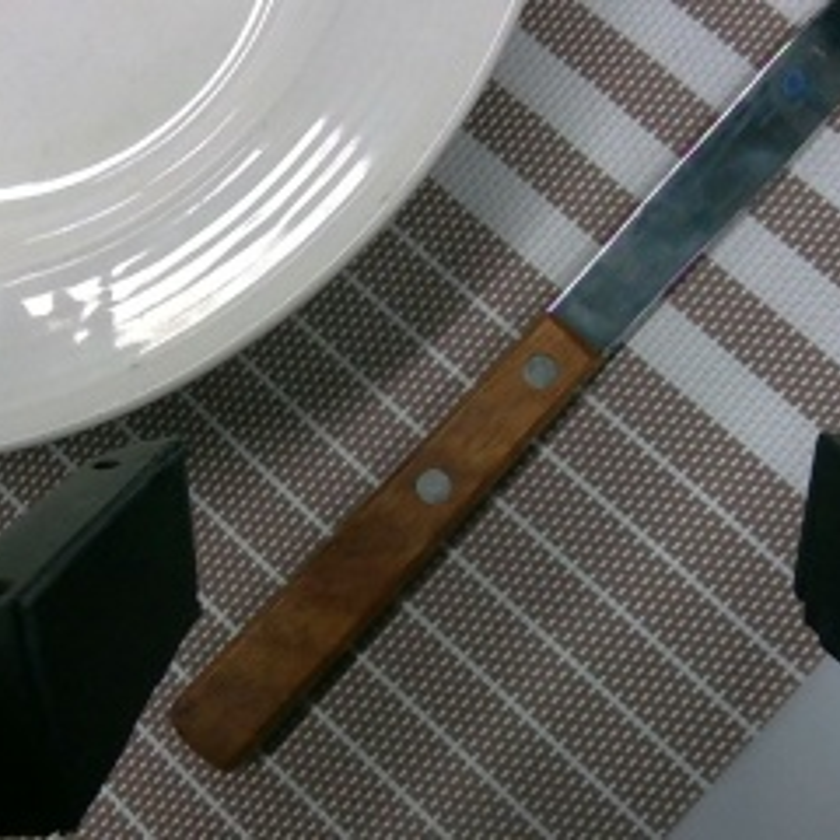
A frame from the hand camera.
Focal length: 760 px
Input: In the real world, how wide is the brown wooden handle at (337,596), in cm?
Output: My estimate is 1.5 cm.
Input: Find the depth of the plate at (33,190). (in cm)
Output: That's 14.3 cm.
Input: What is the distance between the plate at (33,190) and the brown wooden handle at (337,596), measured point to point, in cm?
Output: 9.5 cm
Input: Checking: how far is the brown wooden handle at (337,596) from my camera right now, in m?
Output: Roughly 0.132 m from the viewpoint.
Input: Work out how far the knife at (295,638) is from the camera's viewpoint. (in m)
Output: 0.132 m or so.
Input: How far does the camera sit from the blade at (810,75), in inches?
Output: Roughly 5.6 in.
